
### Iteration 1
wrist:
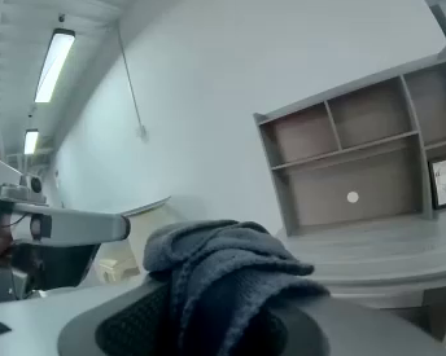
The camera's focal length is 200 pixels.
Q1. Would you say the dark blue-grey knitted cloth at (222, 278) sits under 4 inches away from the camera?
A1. yes

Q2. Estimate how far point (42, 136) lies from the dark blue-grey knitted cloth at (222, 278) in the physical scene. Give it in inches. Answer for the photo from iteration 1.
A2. 196.5

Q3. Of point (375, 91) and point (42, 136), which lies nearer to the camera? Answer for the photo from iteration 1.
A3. point (375, 91)


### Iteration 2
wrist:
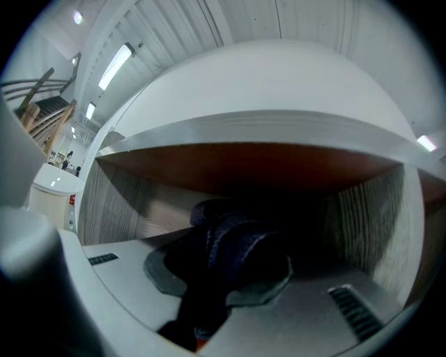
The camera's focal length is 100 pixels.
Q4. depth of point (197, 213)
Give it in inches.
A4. 3.9


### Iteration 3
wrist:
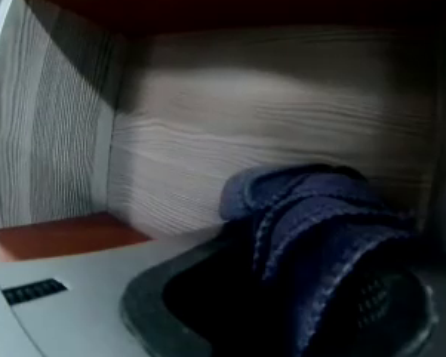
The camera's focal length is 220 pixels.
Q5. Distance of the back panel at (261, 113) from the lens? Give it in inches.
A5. 6.2

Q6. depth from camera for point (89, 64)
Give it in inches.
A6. 8.4

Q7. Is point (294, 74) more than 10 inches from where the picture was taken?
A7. no

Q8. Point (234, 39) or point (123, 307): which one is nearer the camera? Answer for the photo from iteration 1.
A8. point (123, 307)

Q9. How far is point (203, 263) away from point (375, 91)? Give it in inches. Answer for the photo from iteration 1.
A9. 39.6

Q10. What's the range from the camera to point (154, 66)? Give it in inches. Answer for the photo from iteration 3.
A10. 8.4

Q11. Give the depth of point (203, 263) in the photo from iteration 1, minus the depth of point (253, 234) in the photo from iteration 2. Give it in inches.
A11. 0.9

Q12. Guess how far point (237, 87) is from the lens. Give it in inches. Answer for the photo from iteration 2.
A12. 10.6

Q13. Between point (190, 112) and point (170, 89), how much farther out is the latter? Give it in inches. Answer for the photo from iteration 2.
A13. 7.3

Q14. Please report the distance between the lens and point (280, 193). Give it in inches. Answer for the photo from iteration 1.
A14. 37.4

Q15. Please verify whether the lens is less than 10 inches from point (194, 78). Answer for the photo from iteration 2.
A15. no

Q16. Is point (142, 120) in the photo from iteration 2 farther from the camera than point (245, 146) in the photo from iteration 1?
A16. no

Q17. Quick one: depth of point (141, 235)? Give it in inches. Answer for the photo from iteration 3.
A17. 9.3

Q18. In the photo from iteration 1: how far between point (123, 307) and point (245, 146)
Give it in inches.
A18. 42.9

